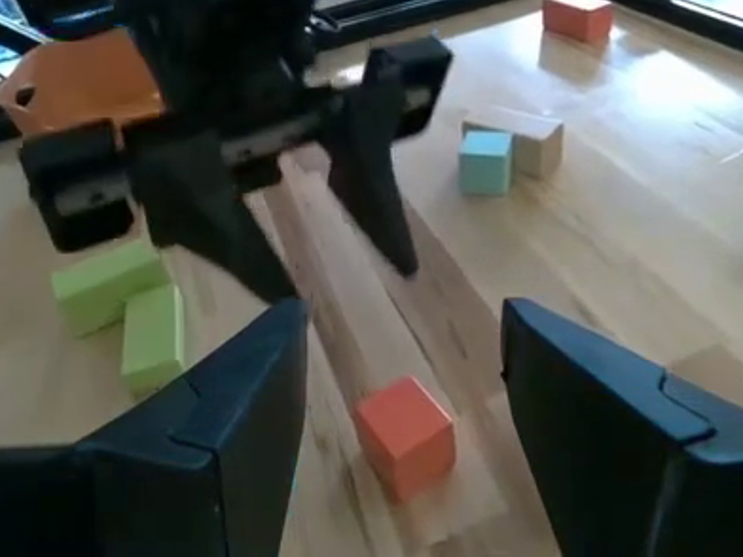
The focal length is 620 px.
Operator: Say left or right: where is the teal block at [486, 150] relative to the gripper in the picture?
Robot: Right.
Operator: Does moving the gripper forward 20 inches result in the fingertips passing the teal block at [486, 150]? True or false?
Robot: True.
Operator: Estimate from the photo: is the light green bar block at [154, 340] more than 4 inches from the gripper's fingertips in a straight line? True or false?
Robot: True.
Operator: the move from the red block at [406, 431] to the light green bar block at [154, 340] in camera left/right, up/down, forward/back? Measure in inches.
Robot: Left by 4.8 inches, up by 0.7 inches, forward by 3.2 inches.
